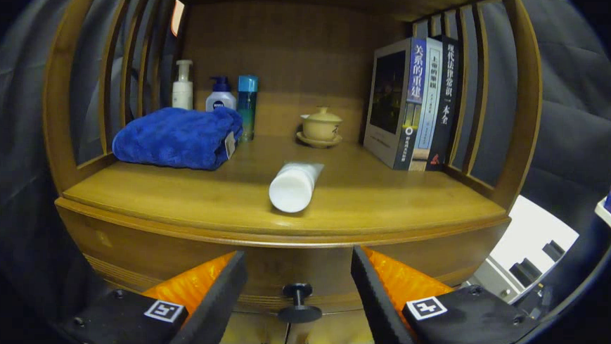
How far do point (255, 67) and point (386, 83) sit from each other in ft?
0.938

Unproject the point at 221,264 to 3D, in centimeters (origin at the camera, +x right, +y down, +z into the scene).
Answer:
(-5.1, 6.5, 12.4)

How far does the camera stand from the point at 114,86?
0.227 metres

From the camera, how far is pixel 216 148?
280 mm

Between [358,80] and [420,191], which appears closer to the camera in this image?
[420,191]

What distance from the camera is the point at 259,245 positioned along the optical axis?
170mm

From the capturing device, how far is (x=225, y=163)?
1.047 feet

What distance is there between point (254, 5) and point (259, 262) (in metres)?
0.582

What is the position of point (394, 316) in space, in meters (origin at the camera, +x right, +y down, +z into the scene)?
(0.035, 0.066, 0.068)

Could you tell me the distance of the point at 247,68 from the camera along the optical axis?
456mm

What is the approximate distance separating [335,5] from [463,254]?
0.614m

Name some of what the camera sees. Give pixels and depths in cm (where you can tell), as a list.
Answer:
- white tube (293, 186): 19.8 cm
- cabinet (293, 267): 18.3 cm
- drawer knob (299, 301)

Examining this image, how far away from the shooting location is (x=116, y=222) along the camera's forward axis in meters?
0.155

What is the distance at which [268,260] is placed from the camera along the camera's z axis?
0.177m

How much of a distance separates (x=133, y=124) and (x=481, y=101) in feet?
1.774

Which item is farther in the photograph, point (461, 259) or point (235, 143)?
point (235, 143)

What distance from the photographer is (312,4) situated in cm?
40.6
